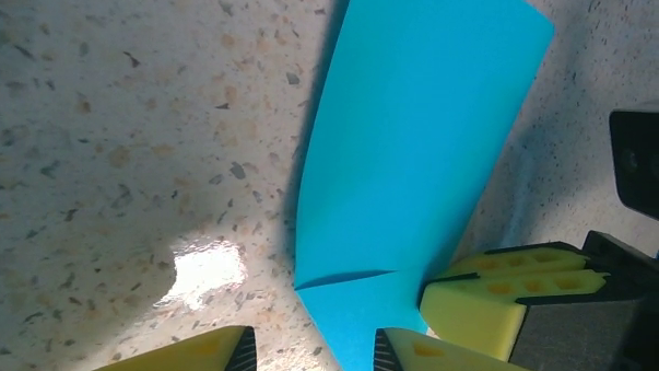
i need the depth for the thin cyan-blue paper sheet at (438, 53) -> 13.6 cm
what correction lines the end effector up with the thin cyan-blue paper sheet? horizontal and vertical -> 3.9 cm to the right and 5.0 cm up
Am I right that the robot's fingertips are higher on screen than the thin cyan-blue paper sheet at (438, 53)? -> no
